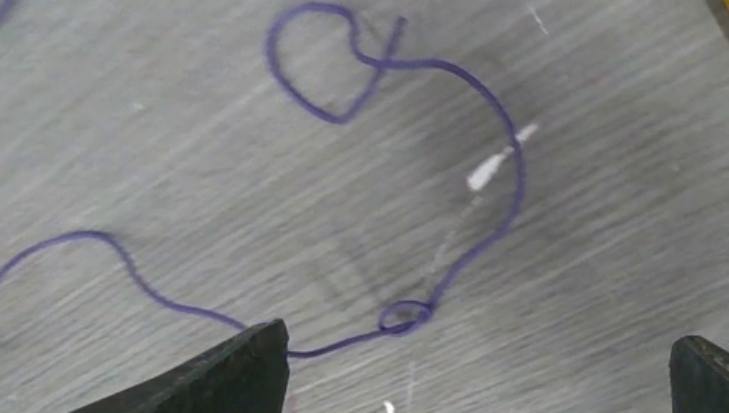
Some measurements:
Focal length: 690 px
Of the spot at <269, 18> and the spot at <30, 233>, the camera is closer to the spot at <269, 18>.
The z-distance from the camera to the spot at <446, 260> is 19.7 centimeters.
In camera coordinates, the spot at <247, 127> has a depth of 21.4 centimeters.
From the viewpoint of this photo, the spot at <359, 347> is 21.5 centimeters away.
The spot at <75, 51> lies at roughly 23.2 centimeters from the camera.
